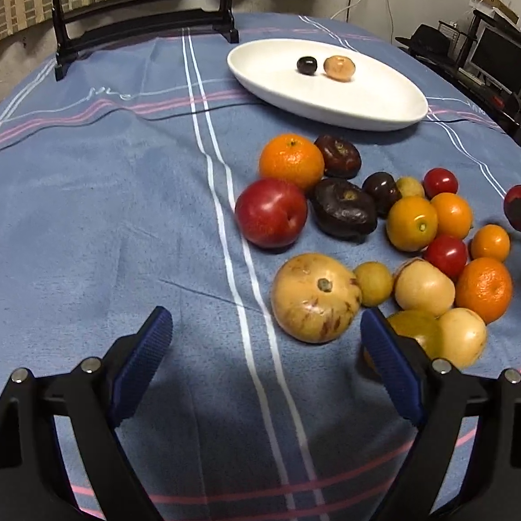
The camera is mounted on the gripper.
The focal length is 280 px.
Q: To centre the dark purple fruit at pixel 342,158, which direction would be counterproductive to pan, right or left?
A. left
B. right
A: A
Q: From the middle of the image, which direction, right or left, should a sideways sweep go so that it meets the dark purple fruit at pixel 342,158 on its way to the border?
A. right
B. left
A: A
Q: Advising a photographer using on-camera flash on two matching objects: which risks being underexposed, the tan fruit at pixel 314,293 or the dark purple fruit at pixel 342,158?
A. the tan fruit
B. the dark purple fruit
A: B
